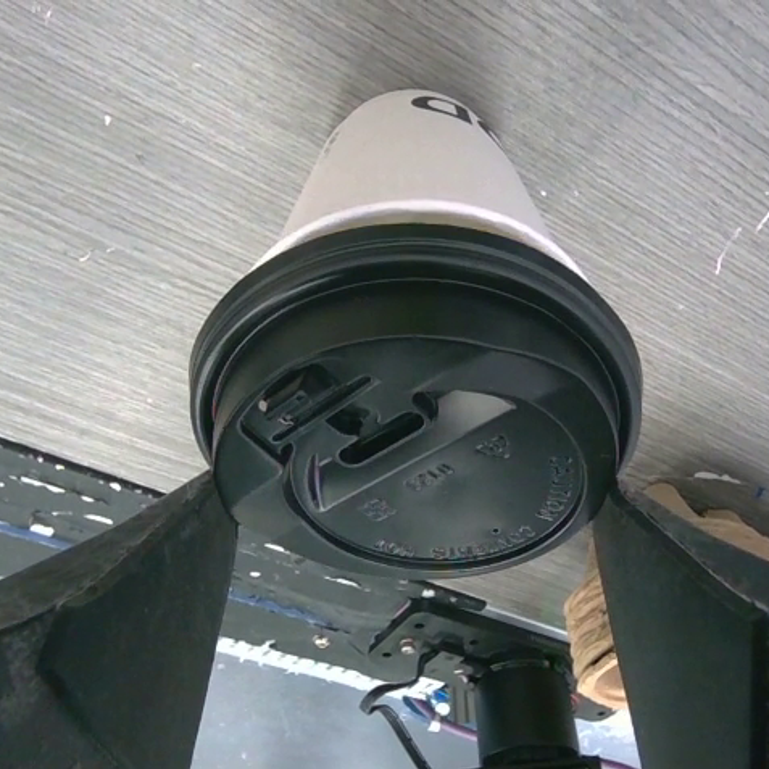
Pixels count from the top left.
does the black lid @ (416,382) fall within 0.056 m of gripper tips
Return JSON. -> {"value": true}
